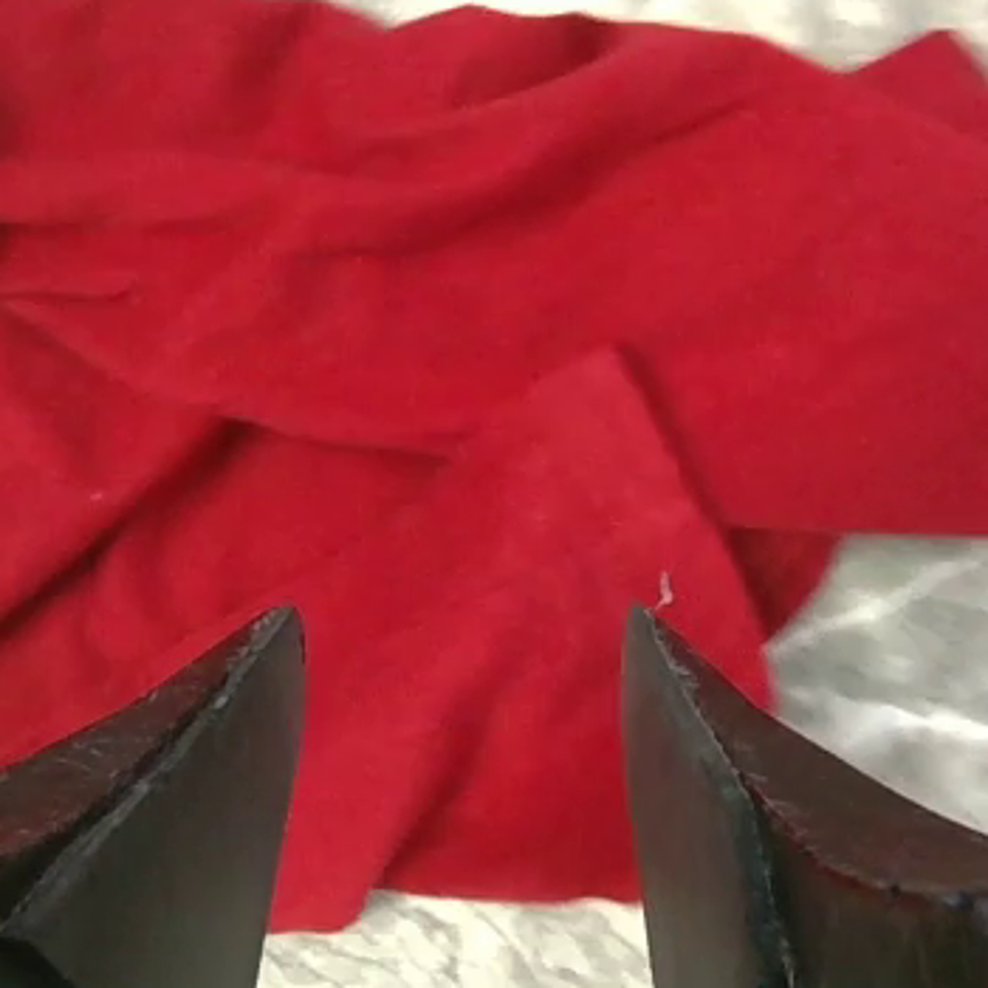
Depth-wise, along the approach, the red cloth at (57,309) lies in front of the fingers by 13.0 cm.
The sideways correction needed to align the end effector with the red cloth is 10.5 cm left.
